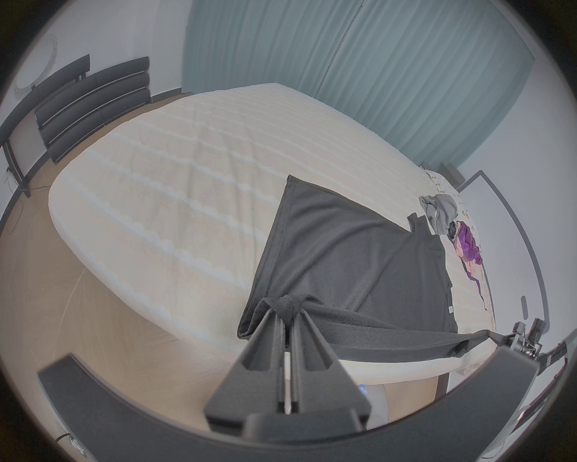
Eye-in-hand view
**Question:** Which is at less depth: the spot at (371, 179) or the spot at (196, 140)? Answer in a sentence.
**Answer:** In this photo, of the spot at (371, 179) and the spot at (196, 140), the one closer to the camera is the spot at (196, 140).

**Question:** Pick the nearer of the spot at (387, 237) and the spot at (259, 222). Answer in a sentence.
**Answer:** When the spot at (387, 237) and the spot at (259, 222) are compared by distance to the camera, the closer is the spot at (259, 222).

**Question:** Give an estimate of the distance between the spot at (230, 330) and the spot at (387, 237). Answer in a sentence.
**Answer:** The Euclidean distance from the spot at (230, 330) to the spot at (387, 237) measures 14.4 inches.

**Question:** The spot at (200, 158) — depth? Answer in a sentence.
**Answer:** From the viewpoint of this photo, the spot at (200, 158) is 10.7 inches away.

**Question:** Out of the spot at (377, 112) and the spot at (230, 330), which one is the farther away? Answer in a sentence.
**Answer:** Depth comparison of the spot at (377, 112) and the spot at (230, 330): the farther is the spot at (377, 112).

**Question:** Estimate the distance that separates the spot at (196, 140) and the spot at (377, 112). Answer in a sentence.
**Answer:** The straight-line distance between the spot at (196, 140) and the spot at (377, 112) is 63.6 inches.

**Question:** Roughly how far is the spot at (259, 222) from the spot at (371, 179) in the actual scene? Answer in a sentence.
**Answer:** The 3D distance between the spot at (259, 222) and the spot at (371, 179) comes to 17.0 inches.

